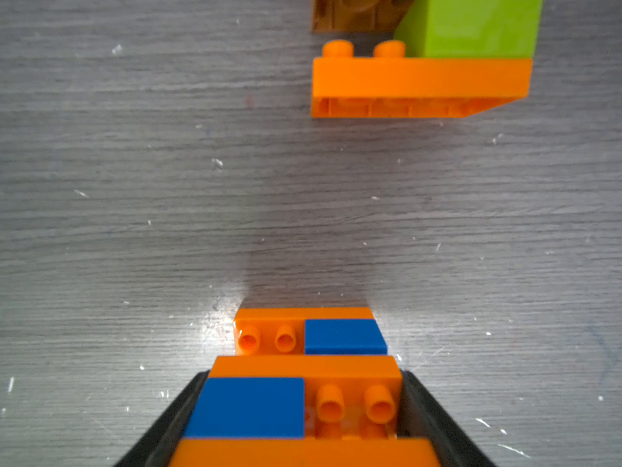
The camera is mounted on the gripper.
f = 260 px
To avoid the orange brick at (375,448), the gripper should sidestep left.
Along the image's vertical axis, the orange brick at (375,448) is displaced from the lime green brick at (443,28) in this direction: down.
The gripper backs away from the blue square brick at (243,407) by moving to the right.
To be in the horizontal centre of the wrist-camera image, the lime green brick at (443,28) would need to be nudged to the left.
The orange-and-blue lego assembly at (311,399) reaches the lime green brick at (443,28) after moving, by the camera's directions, 3.7 cm right, 10.3 cm up and 1.1 cm back.
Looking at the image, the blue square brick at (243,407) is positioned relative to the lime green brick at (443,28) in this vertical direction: down.
